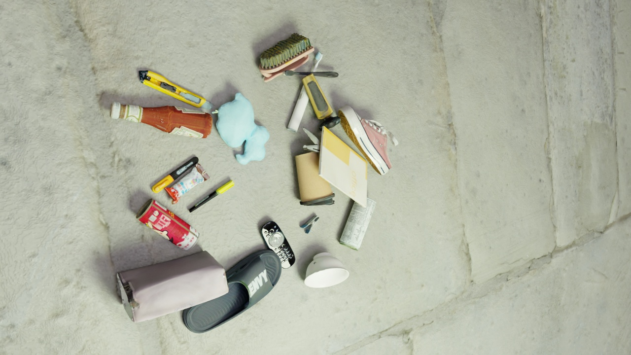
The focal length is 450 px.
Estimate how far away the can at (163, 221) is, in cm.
98.9
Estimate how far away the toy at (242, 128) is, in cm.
106.3
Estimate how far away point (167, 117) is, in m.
0.936
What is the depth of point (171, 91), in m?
0.991
